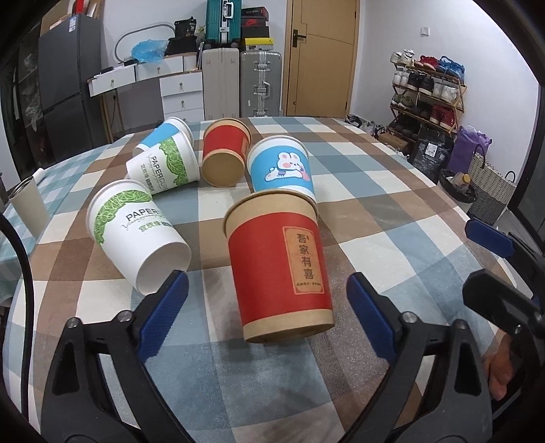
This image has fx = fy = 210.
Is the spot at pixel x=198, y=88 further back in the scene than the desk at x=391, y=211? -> Yes
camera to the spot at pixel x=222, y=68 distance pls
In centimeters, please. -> Around 151.9 centimeters.
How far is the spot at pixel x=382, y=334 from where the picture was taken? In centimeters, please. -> The depth is 6.5 centimeters.
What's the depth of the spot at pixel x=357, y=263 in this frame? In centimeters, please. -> Roughly 21.7 centimeters from the viewpoint.
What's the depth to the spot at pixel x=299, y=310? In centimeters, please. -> 11.0 centimeters, roughly.
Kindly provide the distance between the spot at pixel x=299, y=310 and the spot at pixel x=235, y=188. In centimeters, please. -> That's roughly 23.2 centimeters.
